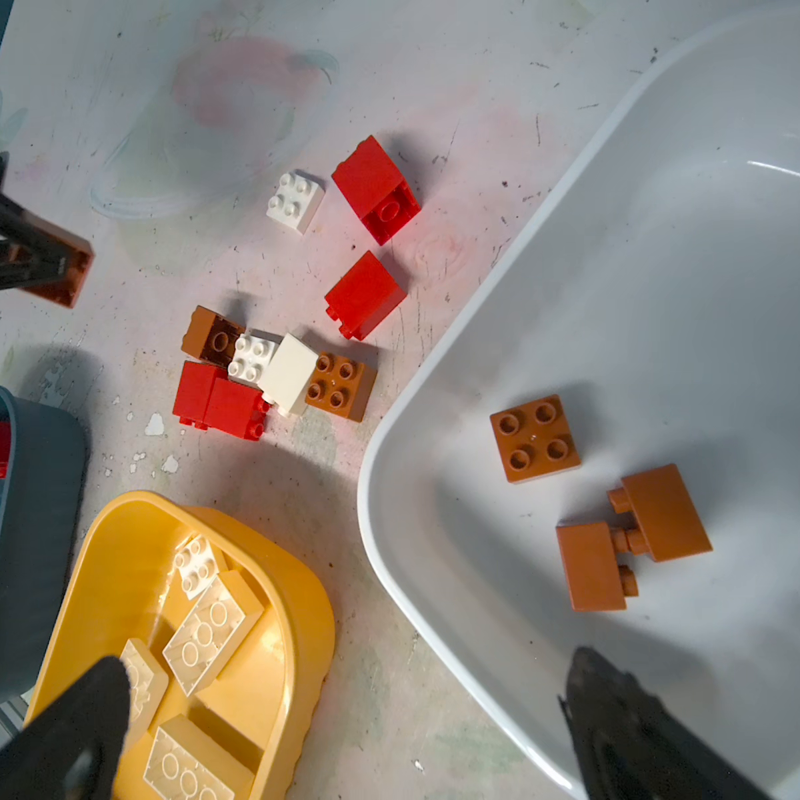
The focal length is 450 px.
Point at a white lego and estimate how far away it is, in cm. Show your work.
Location: (224, 615)
Endpoints: (187, 615), (235, 650)
Size in the image = √((235 − 187)² + (650 − 615)²) = 59 px
Physical size ≈ 3.8 cm
Distance from the camera = focal length × physical size ÷ size in the image = 450 × 3.8 ÷ 59 = 29.0 cm
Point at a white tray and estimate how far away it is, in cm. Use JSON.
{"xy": [726, 290], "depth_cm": 19.9}
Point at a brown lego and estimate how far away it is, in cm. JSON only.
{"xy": [531, 429], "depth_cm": 21.3}
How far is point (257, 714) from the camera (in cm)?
28.0
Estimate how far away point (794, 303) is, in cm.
18.7
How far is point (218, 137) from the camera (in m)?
0.371
